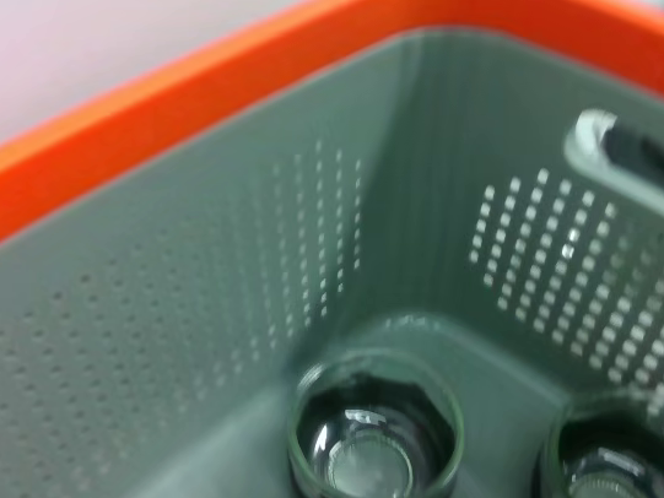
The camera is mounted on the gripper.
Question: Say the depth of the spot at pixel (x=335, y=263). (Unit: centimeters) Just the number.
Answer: 34.6

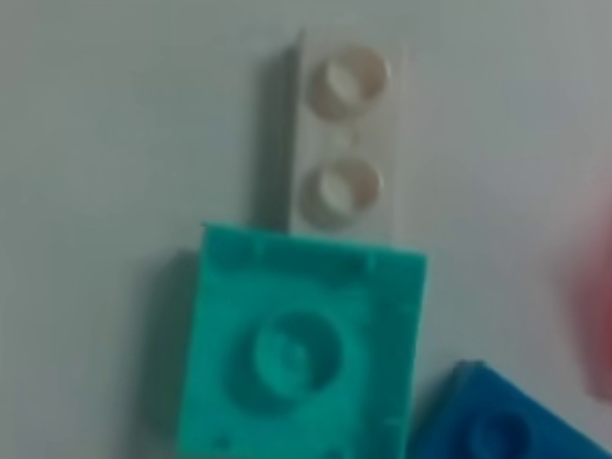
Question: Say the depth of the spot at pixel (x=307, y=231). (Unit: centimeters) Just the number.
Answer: 18.7

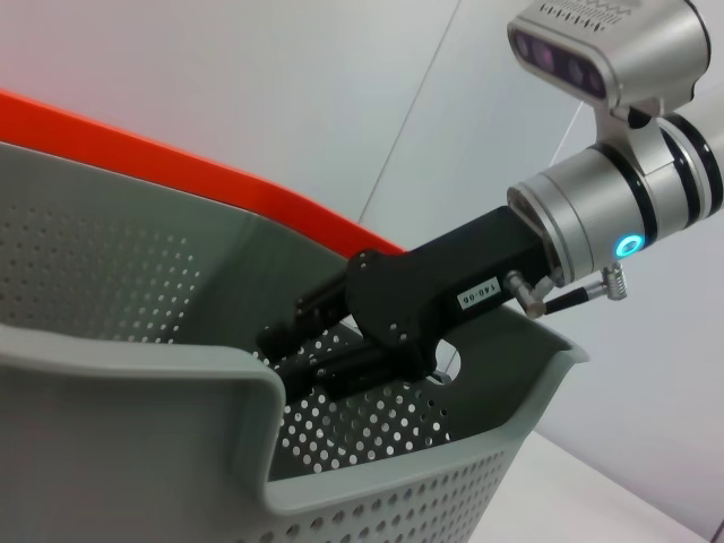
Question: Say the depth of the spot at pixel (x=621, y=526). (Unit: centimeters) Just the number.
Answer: 70.4

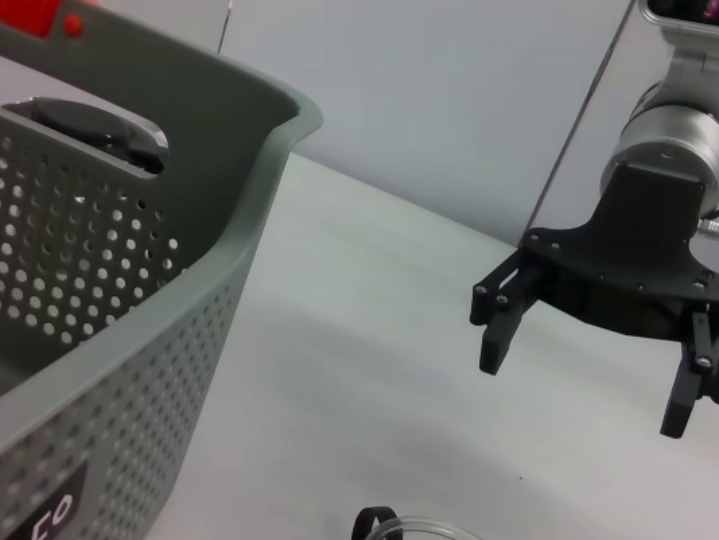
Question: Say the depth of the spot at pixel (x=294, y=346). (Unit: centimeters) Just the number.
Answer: 52.9

